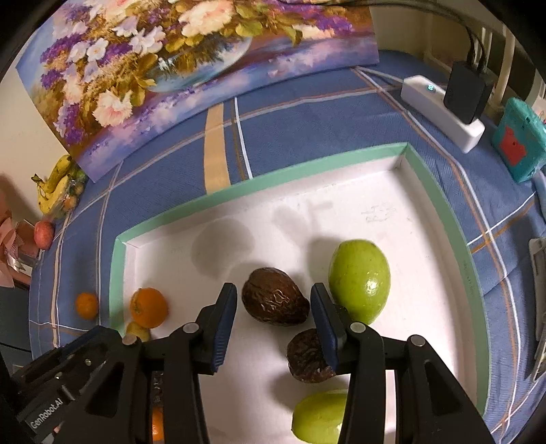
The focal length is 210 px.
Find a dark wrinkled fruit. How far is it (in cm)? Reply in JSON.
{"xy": [272, 298], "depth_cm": 11.7}
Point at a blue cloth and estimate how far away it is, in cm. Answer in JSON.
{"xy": [321, 114], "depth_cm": 20.2}
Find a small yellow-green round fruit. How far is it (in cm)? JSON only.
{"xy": [133, 327], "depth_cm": 14.2}
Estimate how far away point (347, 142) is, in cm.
17.9
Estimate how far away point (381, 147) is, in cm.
13.6
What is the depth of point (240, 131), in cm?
21.8
